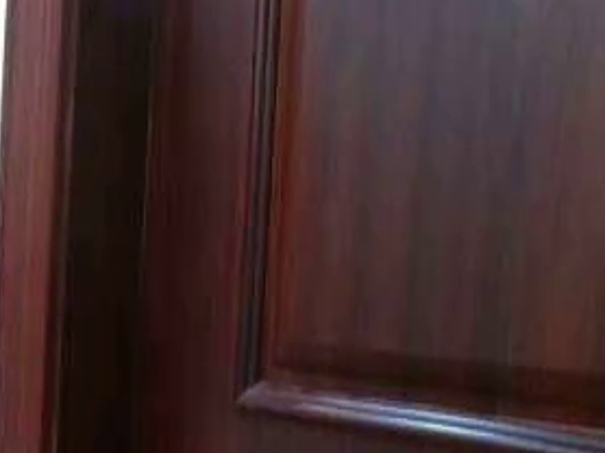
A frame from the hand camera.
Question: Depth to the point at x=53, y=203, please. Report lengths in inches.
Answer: The point at x=53, y=203 sits about 22.9 in away.

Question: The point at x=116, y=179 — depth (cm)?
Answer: 63.9 cm or so.

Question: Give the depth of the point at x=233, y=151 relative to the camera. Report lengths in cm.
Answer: 63.2 cm, roughly.

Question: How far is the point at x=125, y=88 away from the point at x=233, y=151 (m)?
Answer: The distance is about 0.113 m.

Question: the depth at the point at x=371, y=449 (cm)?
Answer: Somewhere near 54.0 cm.

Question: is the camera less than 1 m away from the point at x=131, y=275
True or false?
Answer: True

